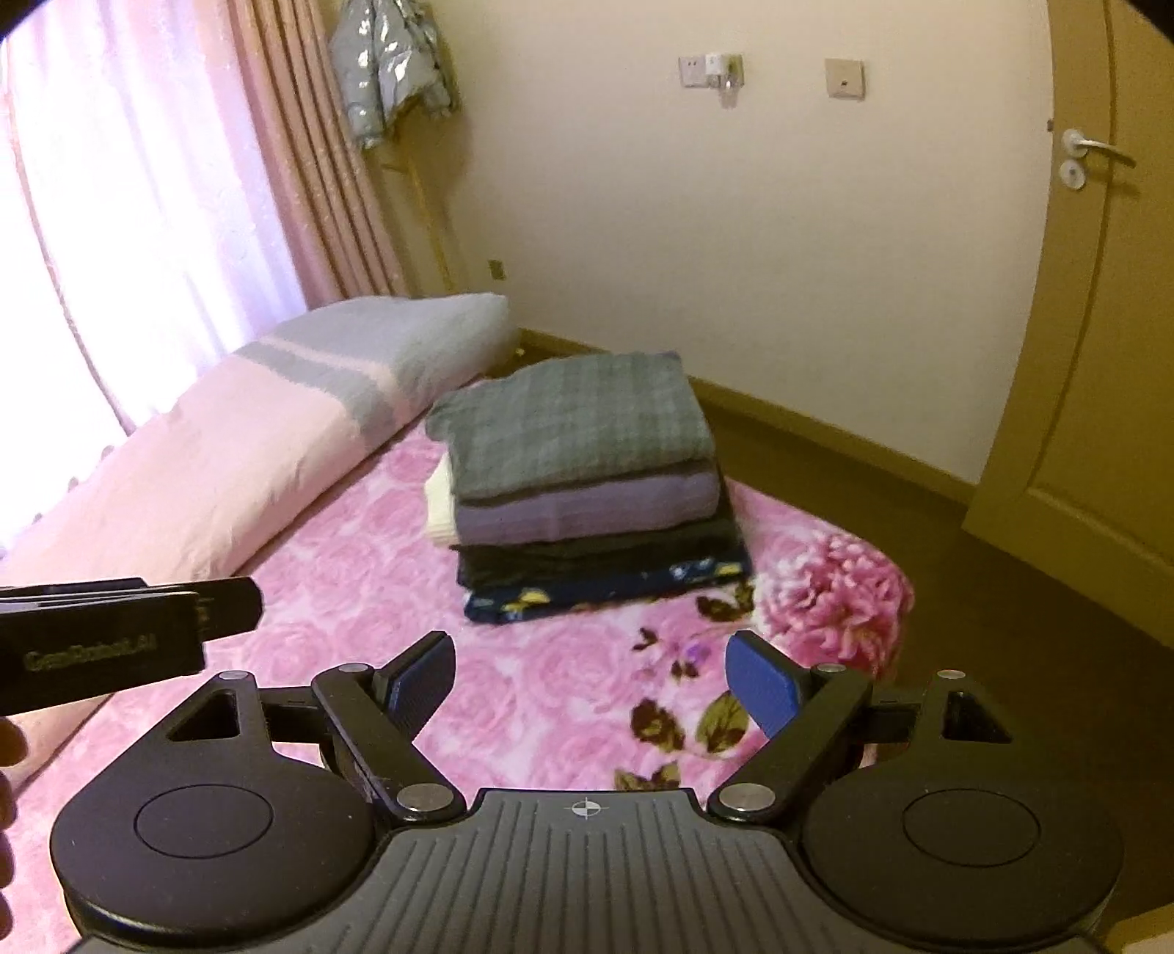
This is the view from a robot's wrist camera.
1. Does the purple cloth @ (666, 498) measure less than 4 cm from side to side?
no
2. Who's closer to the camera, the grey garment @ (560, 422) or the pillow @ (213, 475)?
the grey garment
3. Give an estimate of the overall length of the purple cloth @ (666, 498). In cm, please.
about 25.6 cm
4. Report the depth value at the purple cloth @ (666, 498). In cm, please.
about 51.0 cm
